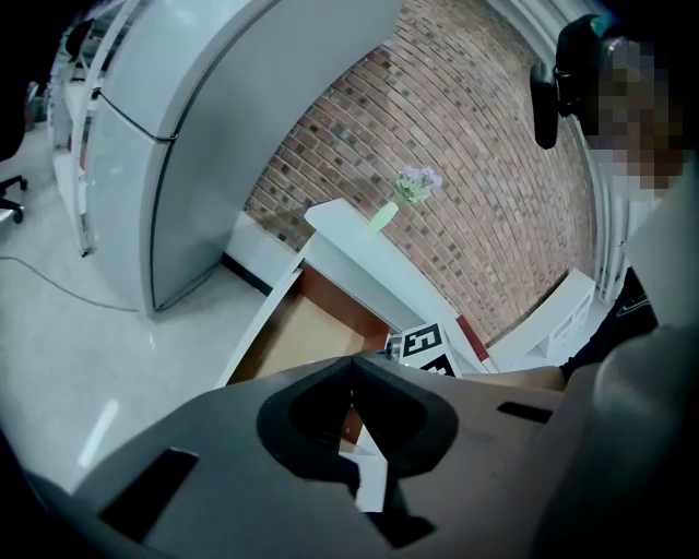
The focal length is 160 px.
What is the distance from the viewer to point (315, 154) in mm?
679

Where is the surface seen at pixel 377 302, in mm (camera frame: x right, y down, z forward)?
(60, 58, 363)

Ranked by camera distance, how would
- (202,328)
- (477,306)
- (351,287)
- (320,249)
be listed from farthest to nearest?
(477,306) > (202,328) > (351,287) > (320,249)

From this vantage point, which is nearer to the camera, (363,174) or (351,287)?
(351,287)

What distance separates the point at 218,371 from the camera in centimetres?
56.7

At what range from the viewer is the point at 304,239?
0.90 m

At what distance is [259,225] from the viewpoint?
2.797ft

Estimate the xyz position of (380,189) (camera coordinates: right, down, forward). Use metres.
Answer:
(0.149, -0.440, 0.758)

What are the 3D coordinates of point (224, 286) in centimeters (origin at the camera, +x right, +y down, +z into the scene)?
(-75.6, 5.6, 84.4)

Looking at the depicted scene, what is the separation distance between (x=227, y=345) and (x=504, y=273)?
180.7 centimetres

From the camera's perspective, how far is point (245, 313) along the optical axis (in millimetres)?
841

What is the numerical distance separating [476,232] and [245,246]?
4.610ft

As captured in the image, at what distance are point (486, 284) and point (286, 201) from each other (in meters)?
1.43

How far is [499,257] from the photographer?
90.0 centimetres

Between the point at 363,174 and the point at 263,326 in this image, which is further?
the point at 363,174

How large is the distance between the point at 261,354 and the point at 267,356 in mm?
14

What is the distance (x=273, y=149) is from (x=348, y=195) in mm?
427

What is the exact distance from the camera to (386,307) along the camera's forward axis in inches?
14.45

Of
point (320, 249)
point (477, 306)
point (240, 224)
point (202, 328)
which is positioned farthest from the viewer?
point (477, 306)

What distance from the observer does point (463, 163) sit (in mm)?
659

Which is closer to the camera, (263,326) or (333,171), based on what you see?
(263,326)

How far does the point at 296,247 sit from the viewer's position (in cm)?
91.9

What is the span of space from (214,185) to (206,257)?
469 millimetres
